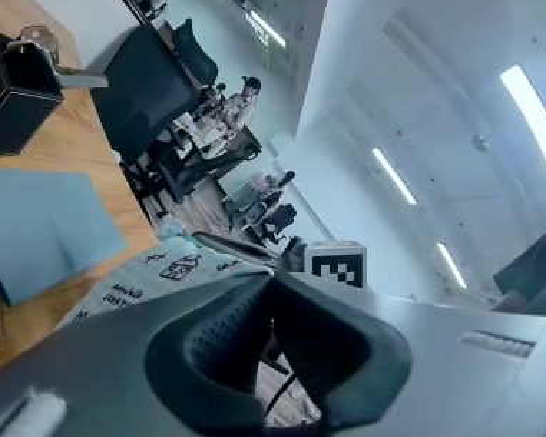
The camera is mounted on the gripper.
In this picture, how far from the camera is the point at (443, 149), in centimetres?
It's 272.3 centimetres away.
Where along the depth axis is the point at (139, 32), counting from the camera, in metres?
0.541 metres.
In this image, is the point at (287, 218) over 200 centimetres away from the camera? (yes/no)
yes
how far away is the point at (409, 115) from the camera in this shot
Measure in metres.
It's about 2.808 metres away.
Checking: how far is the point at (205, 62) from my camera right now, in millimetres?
Depth: 849 millimetres.
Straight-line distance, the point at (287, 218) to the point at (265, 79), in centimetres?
Just about 302.7 centimetres.
